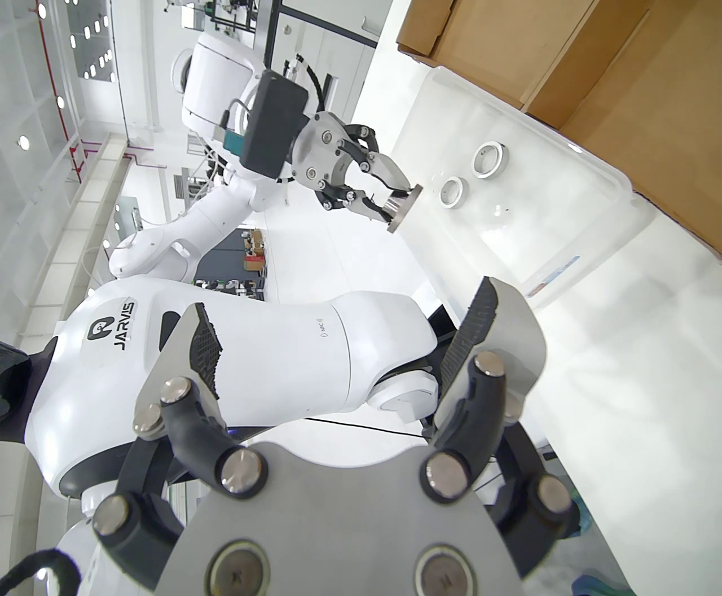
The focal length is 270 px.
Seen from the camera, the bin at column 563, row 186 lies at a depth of 11.4 in.
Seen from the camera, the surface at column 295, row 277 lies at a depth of 130.7 in.
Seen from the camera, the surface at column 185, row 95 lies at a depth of 11.7 in.
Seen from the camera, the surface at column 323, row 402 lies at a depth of 17.9 in.
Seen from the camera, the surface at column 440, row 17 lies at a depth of 16.4 in.
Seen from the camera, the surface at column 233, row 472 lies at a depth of 2.1 in.
